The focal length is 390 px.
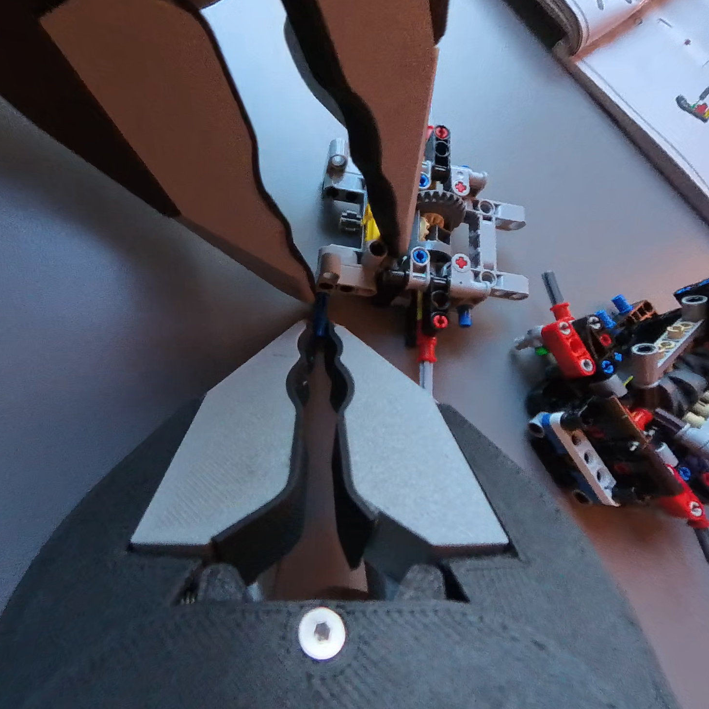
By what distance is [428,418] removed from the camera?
0.093m

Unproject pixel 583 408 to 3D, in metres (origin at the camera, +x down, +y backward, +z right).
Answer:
(0.020, -0.150, 0.082)

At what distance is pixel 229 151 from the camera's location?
0.089 metres

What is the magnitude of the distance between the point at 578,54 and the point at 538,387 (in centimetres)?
20.3

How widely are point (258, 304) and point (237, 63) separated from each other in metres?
0.113

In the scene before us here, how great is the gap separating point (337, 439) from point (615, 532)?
15.3 cm

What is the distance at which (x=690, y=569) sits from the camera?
18.1cm

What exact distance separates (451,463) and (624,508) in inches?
5.65

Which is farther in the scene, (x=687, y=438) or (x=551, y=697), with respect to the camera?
(x=687, y=438)

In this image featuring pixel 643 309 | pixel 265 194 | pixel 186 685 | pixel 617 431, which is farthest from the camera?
pixel 643 309

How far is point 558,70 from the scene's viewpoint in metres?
0.239

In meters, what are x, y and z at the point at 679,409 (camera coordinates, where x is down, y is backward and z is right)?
(0.022, -0.165, 0.125)

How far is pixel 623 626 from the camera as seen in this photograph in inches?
2.24

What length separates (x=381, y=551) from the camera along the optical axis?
6.9cm

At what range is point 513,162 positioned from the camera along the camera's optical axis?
0.210 m

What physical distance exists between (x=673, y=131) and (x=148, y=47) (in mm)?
287

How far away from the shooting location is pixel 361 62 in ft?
0.296

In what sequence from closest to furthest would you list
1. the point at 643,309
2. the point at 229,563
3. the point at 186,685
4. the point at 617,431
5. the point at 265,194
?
1. the point at 186,685
2. the point at 229,563
3. the point at 265,194
4. the point at 617,431
5. the point at 643,309

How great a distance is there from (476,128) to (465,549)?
20.8cm

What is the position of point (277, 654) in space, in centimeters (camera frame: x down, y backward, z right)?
(3.7, -4.6, -1.0)

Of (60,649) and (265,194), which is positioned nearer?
(60,649)

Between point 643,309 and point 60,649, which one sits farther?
point 643,309

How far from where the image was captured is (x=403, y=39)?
0.301 feet
